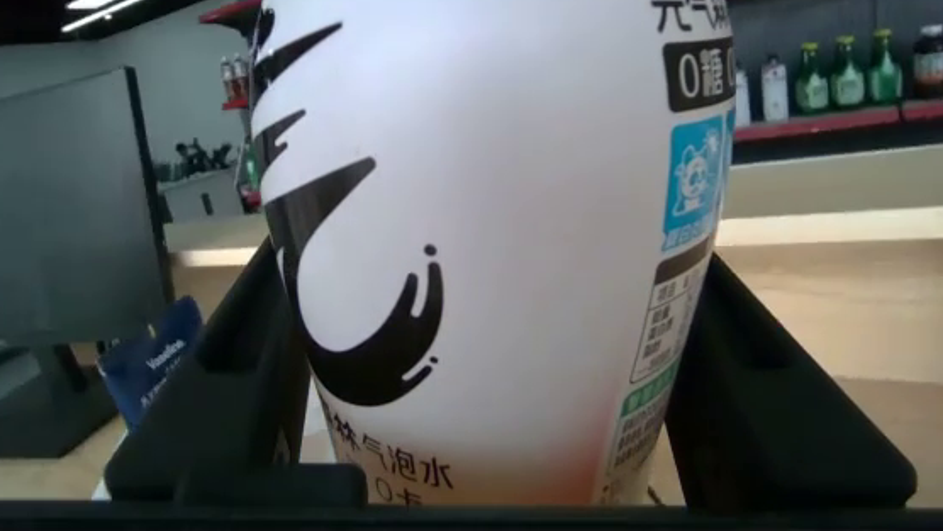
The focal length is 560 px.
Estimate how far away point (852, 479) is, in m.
0.063
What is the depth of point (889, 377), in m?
0.463
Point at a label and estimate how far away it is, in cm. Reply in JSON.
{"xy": [930, 63], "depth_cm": 148.6}
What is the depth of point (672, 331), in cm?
7.8
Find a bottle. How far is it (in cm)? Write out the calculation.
Pixel: (421, 304)
Edges: (267, 212), (718, 212)
Apparent size = 718 - 267 = 451 px
Actual size ~ 6.1 cm
Distance = focal length * actual size / apparent size = 560 * 6.1 / 451 = 7.6 cm
